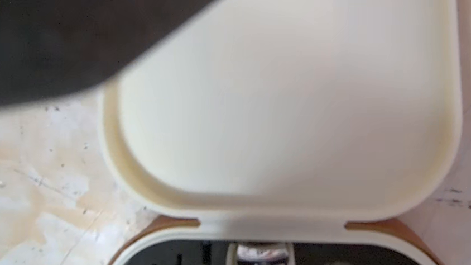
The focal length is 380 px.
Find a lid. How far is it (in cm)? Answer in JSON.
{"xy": [291, 109], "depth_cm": 12.3}
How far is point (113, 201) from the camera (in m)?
0.13
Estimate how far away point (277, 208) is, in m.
0.12
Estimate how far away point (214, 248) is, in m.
0.11
